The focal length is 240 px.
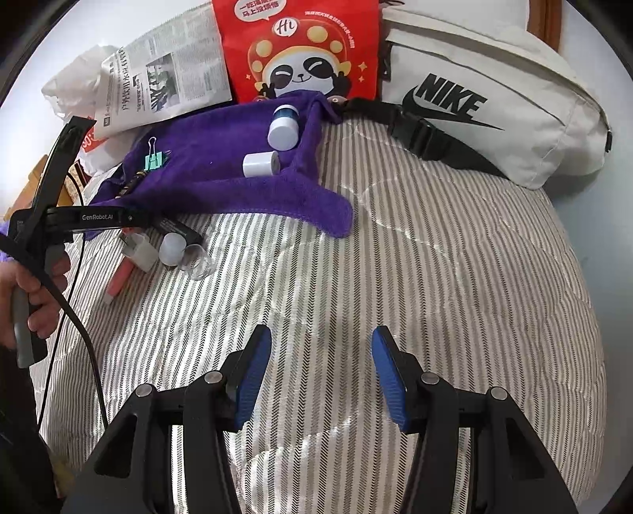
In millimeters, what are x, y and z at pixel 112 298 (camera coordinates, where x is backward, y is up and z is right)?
(-185, -32, -219)

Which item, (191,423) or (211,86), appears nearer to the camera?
(191,423)

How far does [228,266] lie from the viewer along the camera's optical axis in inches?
7.59

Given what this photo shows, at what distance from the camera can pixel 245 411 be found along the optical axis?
70 mm

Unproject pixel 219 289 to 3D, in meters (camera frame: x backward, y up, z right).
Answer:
(-0.183, -0.017, -0.081)

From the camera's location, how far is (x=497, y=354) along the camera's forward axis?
13.6 centimetres

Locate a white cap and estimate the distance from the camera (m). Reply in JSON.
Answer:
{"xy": [172, 247], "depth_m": 0.181}

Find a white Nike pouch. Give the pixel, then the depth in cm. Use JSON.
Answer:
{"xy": [495, 99], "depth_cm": 16.7}

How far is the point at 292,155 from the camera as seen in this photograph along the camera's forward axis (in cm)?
25.9

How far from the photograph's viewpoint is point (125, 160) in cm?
27.9

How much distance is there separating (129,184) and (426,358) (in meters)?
0.429

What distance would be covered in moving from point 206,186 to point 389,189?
17.5 cm

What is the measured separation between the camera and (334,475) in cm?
10.9

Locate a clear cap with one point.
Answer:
(200,259)

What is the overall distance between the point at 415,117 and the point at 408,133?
0.074 ft

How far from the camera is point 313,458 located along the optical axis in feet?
0.380

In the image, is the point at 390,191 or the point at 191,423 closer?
the point at 191,423

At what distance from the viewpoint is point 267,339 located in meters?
0.109

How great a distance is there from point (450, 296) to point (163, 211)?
0.950ft
